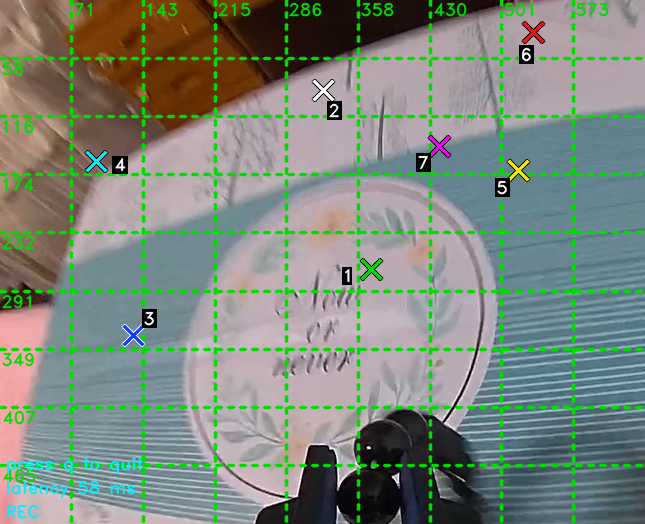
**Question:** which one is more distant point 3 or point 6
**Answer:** point 3

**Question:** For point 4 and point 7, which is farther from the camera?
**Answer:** point 4

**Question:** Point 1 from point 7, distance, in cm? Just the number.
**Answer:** 9.0

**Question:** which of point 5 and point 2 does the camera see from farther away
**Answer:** point 2

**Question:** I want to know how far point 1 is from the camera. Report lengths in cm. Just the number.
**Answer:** 28.1

